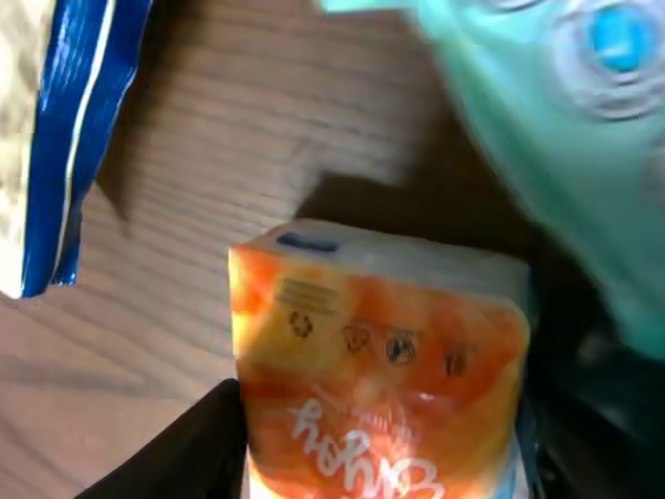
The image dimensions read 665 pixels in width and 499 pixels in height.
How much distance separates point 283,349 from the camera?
0.079 meters

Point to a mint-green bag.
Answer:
[622,153]

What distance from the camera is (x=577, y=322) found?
8.4 cm

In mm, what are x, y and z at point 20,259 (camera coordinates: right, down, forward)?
(-65, 2, 99)

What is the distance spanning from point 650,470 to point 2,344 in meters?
0.190

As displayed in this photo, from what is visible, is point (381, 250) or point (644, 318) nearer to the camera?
point (644, 318)

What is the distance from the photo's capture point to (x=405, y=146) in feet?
0.284

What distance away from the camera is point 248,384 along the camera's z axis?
8.4cm

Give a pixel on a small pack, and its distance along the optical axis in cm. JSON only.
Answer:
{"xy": [380, 374], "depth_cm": 7.3}

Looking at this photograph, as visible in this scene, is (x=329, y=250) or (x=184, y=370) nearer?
(x=329, y=250)

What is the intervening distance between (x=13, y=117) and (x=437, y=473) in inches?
3.69

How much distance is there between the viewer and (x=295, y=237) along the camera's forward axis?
87 mm

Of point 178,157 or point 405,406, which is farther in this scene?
point 178,157

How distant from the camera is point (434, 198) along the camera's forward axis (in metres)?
0.088

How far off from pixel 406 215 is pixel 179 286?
0.066 meters

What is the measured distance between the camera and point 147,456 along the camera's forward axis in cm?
6.8

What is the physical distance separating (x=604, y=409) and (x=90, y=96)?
117 mm

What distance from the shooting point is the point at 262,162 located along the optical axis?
100 mm

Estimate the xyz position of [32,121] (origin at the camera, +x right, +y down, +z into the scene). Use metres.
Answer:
(-0.052, -0.023, 0.083)
